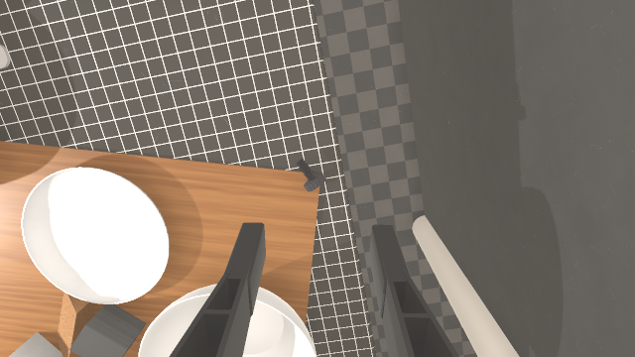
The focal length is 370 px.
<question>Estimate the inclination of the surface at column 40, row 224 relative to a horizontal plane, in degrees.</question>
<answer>24</answer>
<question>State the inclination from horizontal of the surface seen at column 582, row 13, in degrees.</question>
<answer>90</answer>
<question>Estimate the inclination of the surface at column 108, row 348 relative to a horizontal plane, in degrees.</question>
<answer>0</answer>
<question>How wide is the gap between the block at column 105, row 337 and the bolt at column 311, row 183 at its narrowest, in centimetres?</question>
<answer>26.8</answer>
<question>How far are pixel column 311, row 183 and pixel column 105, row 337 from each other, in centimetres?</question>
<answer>28.7</answer>
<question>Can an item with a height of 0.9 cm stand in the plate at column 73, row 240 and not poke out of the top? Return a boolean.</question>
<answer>true</answer>
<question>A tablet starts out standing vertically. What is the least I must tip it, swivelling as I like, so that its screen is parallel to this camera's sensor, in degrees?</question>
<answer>74</answer>
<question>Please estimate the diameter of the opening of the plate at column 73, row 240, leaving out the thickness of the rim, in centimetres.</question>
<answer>16.2</answer>
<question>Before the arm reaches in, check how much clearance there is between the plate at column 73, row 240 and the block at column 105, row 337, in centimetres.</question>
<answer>0.7</answer>
